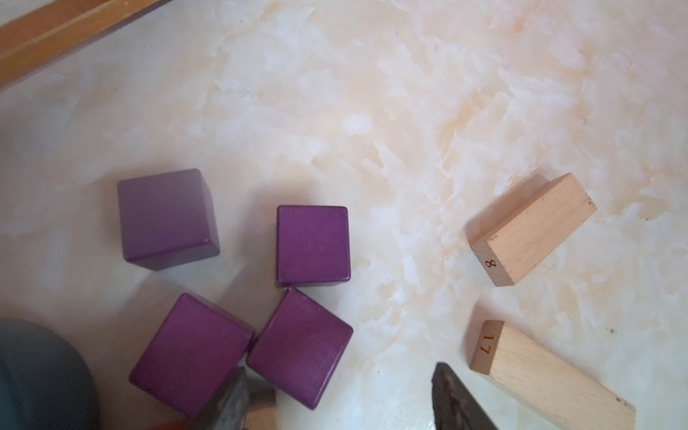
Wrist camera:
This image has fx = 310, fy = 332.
the point at x=348, y=278 vs the point at x=503, y=427 farther: point at x=503, y=427
point-to-point distance the point at x=503, y=427–the point at x=348, y=278 (m): 0.11
closest to lens, the point at x=115, y=251 or the point at x=588, y=139: point at x=115, y=251
the point at x=137, y=332 z distance from camera (m): 0.13
camera-to-point at x=627, y=5 distance (m): 0.27
sensor-to-point at x=330, y=281 distance (m): 0.12
